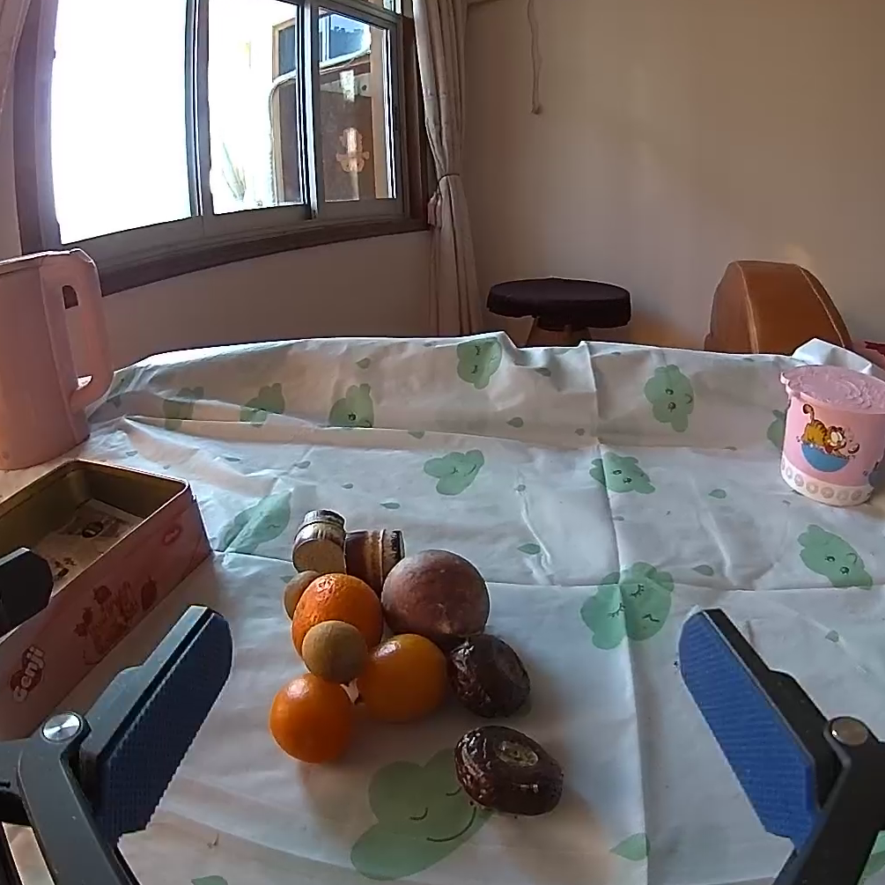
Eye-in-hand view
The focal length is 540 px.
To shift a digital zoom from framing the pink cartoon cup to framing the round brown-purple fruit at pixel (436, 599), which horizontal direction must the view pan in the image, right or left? left
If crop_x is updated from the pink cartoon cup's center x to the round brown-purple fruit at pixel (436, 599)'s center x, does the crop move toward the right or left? left
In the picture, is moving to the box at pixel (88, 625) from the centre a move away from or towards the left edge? towards
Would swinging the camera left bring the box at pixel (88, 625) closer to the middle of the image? yes
